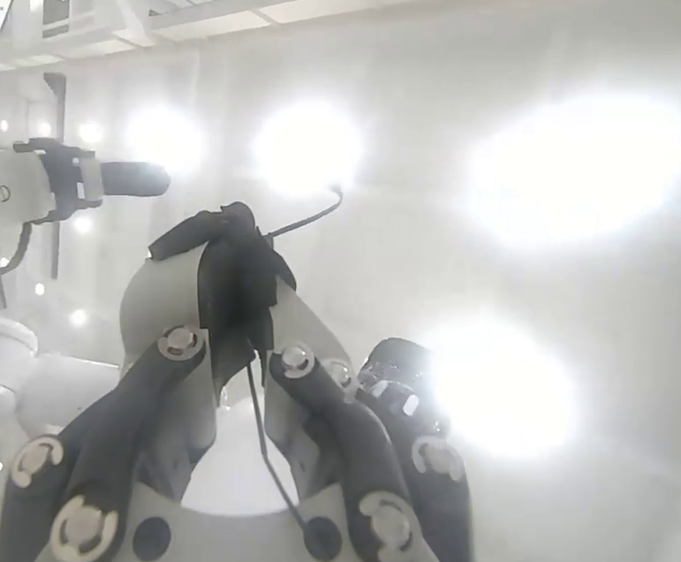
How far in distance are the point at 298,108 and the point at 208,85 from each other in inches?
55.77

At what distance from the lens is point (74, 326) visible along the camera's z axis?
5.526 metres

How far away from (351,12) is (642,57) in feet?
9.670

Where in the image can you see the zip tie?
(261, 434)

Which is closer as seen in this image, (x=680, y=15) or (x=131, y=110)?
(x=680, y=15)

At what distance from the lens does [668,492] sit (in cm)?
562.6

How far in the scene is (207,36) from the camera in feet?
16.881

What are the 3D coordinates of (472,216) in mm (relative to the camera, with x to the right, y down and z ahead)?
(1458, -799, 5149)

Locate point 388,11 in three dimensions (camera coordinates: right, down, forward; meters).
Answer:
(0.493, -3.157, 4.669)

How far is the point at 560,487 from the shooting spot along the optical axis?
5872 mm

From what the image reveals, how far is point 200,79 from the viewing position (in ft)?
17.104

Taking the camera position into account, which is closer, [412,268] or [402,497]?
[402,497]

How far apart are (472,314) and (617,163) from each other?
2.146 m

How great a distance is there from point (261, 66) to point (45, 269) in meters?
4.620

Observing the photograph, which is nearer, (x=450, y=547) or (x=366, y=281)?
(x=450, y=547)

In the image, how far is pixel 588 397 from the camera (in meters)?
5.542

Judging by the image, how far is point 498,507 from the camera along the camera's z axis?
5847mm

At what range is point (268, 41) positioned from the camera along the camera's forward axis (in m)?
5.022
